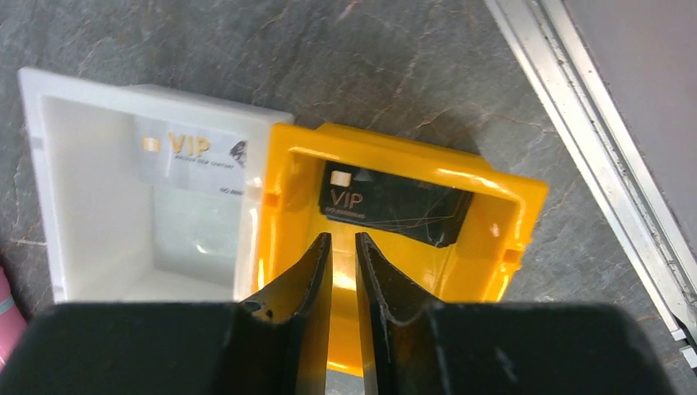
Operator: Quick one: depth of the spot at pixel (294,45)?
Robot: 21.4 cm
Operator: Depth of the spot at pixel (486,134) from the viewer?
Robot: 21.5 cm
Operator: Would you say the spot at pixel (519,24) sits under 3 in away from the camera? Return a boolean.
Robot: False
